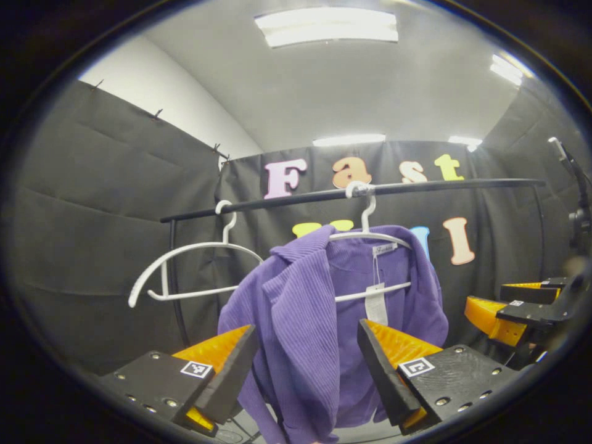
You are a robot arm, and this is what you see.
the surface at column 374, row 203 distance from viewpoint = 32 centimetres
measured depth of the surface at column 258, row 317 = 19 centimetres
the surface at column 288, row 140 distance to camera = 309 centimetres
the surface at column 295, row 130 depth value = 284 centimetres
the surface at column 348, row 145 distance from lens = 121 centimetres
